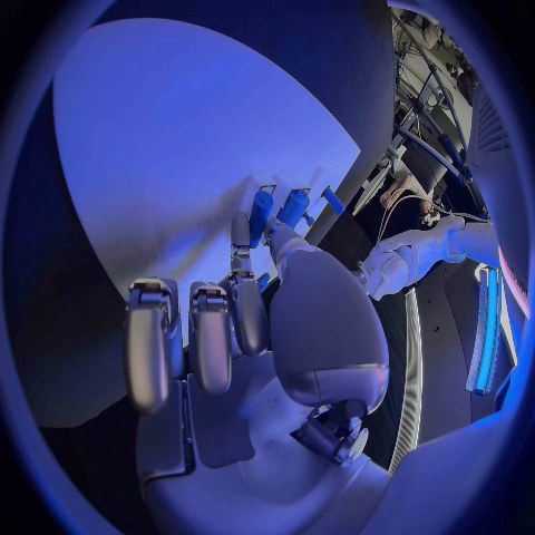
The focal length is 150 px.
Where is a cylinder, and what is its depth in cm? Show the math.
Location: (298, 201)
Edge pixels: (285, 202), (304, 213)
Span in pixels = sqrt((304 - 285)^2 + (213 - 202)^2) = 22 px
Actual span ≈ 2.1 cm
Depth = focal length * actual span / span in pixels = 150 * 2.1 / 22 = 14.3 cm
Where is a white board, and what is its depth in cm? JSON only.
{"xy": [166, 130], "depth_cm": 5.0}
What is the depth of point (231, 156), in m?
0.087
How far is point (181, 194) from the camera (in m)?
0.079
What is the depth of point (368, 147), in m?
0.266
